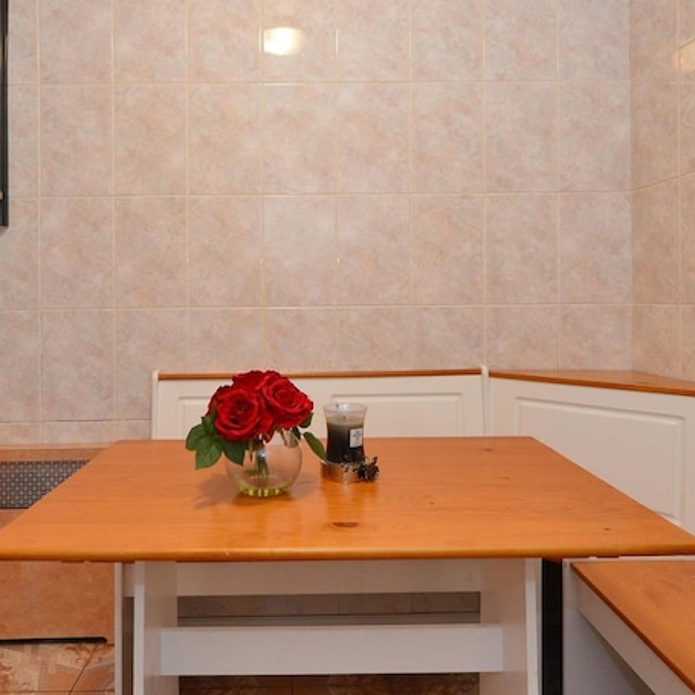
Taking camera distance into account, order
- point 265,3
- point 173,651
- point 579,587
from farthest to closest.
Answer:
1. point 265,3
2. point 579,587
3. point 173,651

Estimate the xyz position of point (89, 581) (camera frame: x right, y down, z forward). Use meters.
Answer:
(-0.91, 0.82, 2.31)

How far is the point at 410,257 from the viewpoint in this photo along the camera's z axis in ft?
7.98

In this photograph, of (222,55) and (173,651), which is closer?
(173,651)

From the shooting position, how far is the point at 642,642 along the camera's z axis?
1.49 metres

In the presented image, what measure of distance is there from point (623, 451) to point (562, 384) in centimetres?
27

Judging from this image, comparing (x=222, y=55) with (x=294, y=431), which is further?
(x=222, y=55)

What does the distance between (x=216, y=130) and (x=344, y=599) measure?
1.77 m

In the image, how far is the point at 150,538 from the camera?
42.3 inches

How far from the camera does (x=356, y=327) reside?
8.01 feet

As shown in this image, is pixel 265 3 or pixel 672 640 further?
pixel 265 3

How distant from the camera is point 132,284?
2.34m

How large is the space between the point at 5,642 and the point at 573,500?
2.04 meters

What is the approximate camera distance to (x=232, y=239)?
2.36 meters

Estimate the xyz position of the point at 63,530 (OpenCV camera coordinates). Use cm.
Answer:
(-48, 31, 110)

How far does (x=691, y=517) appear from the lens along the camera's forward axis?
1998mm

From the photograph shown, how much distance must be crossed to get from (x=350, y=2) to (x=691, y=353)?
5.53 feet

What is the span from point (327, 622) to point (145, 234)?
152 centimetres

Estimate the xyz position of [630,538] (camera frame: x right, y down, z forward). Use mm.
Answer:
(453, 305, 1130)

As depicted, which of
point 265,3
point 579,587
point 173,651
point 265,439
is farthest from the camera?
point 265,3

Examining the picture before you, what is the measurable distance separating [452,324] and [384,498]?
4.09 ft

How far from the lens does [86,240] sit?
2.31m

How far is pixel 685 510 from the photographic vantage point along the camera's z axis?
2.02 m
